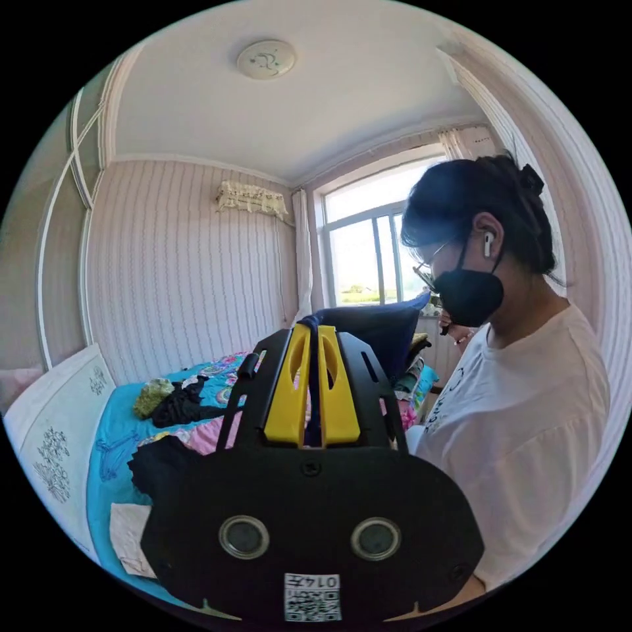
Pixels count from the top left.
Am I right that the spot at pixel (173, 210) is closer to the camera than the spot at pixel (245, 257), or not?
(a) Yes
(b) No
a
Depth to the spot at pixel (277, 278), please.
(a) 8.7 ft
(b) 15.7 ft
(c) 2.7 ft
(d) 4.9 ft
a
What's the depth to the spot at pixel (376, 164)?
(a) 3.1 ft
(b) 5.9 ft
b
